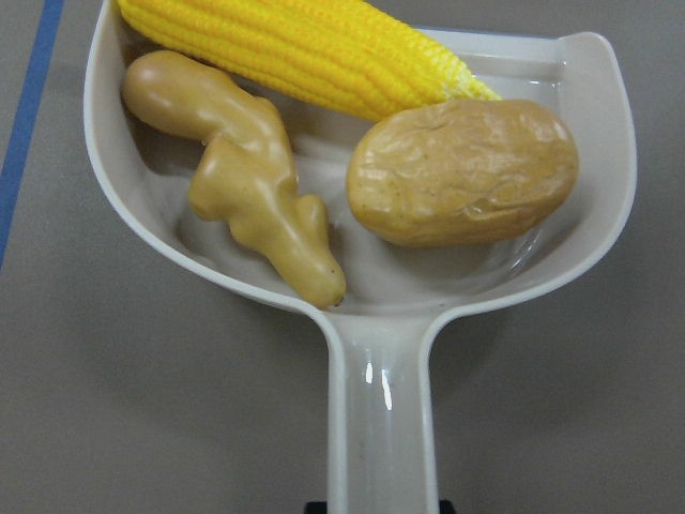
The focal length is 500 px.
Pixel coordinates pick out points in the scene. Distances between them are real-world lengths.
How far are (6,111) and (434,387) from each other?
9.90 inches

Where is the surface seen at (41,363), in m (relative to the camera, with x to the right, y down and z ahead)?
(-0.132, 0.045, 0.217)

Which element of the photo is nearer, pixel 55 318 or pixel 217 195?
pixel 217 195

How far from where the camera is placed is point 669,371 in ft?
0.784

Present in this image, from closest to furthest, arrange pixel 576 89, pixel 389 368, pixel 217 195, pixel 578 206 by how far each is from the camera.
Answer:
1. pixel 389 368
2. pixel 217 195
3. pixel 578 206
4. pixel 576 89

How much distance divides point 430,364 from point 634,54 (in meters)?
0.225

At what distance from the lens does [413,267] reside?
8.97 inches

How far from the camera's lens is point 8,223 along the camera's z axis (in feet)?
0.769

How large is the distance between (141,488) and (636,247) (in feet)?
0.856

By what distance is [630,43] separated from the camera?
0.296m

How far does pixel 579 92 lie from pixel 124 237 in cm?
23.0

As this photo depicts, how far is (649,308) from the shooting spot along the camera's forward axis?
248mm

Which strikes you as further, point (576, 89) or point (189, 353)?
point (576, 89)

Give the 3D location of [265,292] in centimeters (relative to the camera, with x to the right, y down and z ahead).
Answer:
(-2.6, 1.1, 16.7)

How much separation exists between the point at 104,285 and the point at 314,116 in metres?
0.127

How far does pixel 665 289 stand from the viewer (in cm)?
25.1

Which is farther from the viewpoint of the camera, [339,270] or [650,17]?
[650,17]

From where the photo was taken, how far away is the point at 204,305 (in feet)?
0.756

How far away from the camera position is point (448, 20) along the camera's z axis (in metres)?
0.290

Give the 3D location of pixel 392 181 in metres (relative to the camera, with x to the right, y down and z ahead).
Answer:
(0.019, -0.030, 0.188)

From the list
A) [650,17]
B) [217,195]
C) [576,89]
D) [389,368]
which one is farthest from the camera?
[650,17]

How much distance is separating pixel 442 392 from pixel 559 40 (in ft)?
0.613

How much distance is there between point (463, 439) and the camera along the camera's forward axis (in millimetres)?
223
